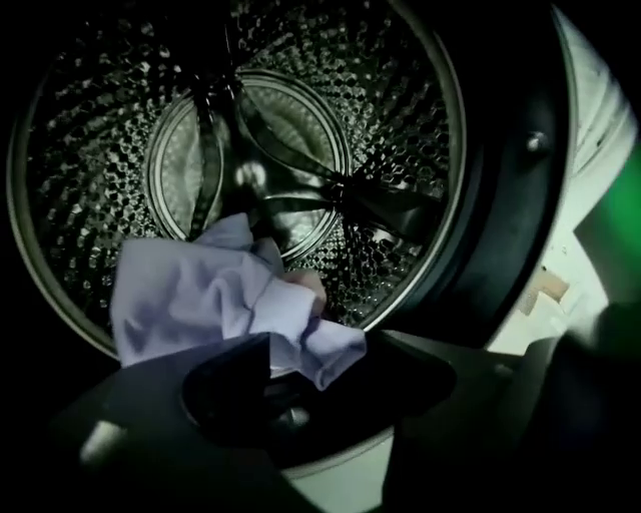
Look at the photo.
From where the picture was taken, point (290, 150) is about 0.313 meters away.
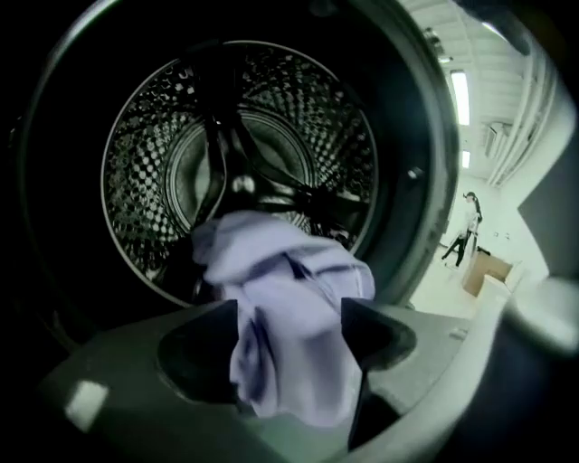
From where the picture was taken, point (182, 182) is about 0.354 meters away.
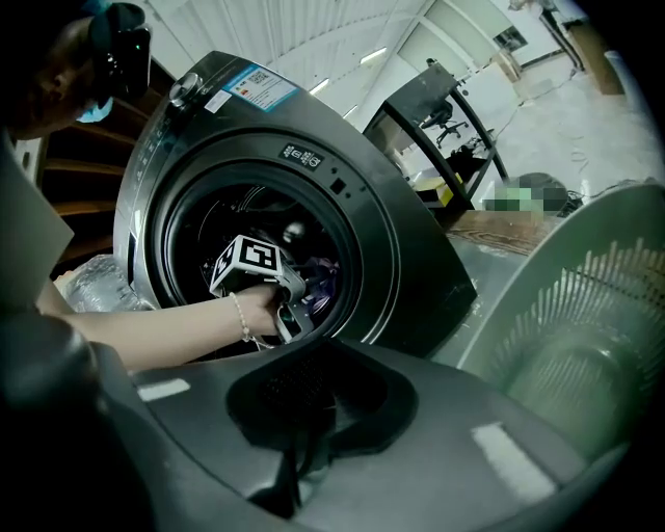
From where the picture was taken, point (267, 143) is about 0.176 meters away.
